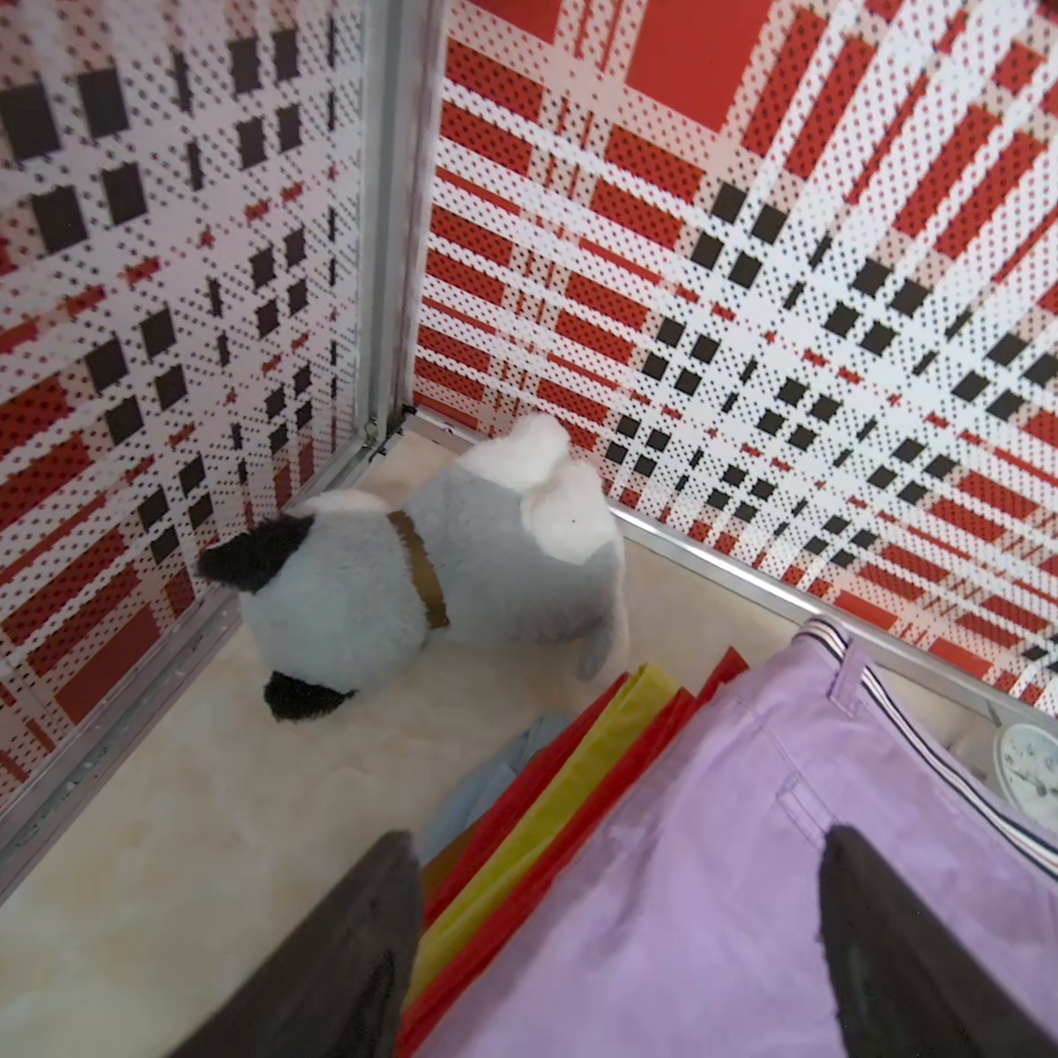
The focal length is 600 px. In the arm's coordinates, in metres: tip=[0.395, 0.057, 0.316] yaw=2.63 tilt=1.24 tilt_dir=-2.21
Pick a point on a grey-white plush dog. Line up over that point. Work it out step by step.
Grey-white plush dog: at (419, 568)
Spot straight below the gripper: (488, 971)
Offset right in the picture ~ -0.052 m
Offset up in the picture ~ 0.205 m
Picture right, in the arm's axes = (cos(yaw), sin(yaw)) = (cos(2.63), sin(2.63)) = (-0.872, 0.490)
Picture up, in the arm's axes = (-sin(yaw), cos(yaw)) = (-0.490, -0.872)
Move = offset right * picture right + offset up * picture up = -0.052 * (-0.872, 0.490) + 0.205 * (-0.490, -0.872) = (-0.055, -0.204) m
Target = tip + move = (0.395, 0.057) + (-0.055, -0.204) = (0.340, -0.147) m
Distance to move = sqrt((-0.055)**2 + (-0.204)**2) = 0.211 m
Lined up already (within 0.02 m)? 0.211 >= 0.02, so no
